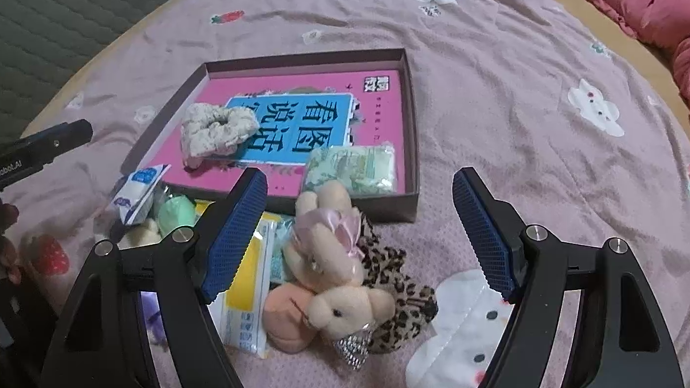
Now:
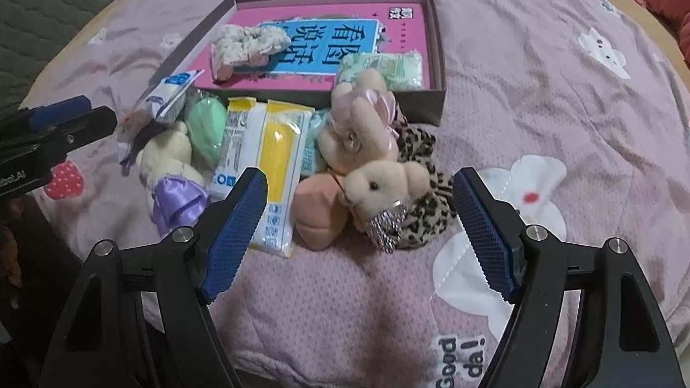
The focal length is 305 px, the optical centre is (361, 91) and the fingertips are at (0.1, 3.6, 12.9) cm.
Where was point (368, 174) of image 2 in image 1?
[331, 302]
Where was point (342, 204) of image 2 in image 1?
[307, 327]
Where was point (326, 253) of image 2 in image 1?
[300, 356]
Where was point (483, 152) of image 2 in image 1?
[460, 253]
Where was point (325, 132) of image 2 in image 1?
[290, 246]
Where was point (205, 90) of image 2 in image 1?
[173, 187]
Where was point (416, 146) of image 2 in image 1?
[383, 265]
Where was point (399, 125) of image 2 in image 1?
[365, 243]
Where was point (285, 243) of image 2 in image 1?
[260, 346]
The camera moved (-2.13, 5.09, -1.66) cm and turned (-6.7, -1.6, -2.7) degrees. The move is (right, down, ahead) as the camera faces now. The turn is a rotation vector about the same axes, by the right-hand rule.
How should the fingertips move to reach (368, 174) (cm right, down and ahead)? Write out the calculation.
In image 1: (331, 302)
Lens distortion: too large to triangulate
Depth ≈ 16.5 cm
Right of the camera = (x - centre x) · depth / focal length = (368 - 361) · 16.5 / 305 = 0.4 cm
Down from the camera = (y - centre y) · depth / focal length = (174 - 91) · 16.5 / 305 = 4.5 cm
Offset = (right, down, depth) - fingertips = (0.4, 4.5, 16.5) - (0.1, 3.6, 12.9) = (0.3, 0.9, 3.6) cm
Between the fingers? no
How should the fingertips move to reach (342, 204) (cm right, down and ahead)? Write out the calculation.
In image 1: (307, 327)
Lens distortion: too large to triangulate
Depth ≈ 17.8 cm
Right of the camera ≈ -1.2 cm
Down from the camera ≈ 6.9 cm
Offset = (right, down, depth) - fingertips = (-1.2, 6.9, 17.8) - (0.1, 3.6, 12.9) = (-1.3, 3.3, 4.9) cm
Between the fingers? no
